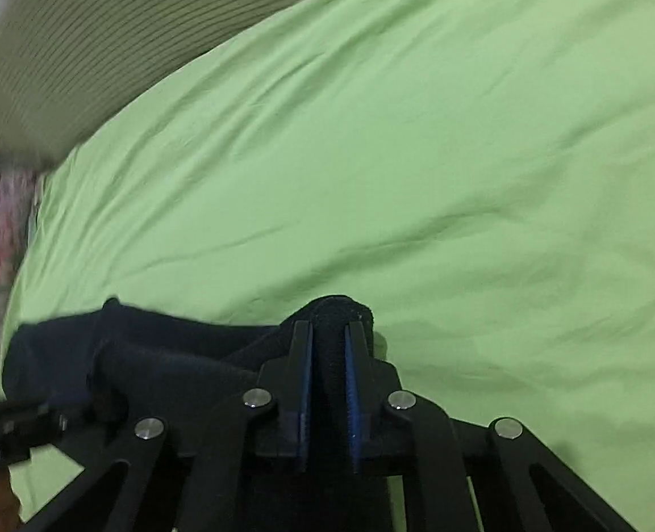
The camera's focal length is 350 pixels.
1. How far does the camera sit from the pants @ (193, 361) in centimeters? Reply in plain English.
About 15.7 cm from the camera.
2. Which is closest to the camera between the spot at (339, 179) and the green sheet @ (471, 151)? Reply in plain English.
The closer one is the green sheet @ (471, 151).
3. depth of the spot at (325, 280)
Report lengths in centimeters. Reply in plain English.
Roughly 17.5 cm from the viewpoint.
4. Compute the depth of the spot at (580, 154) in camera coordinates. Report lengths in centimeters. Reply in plain English.
12.5 cm or so.
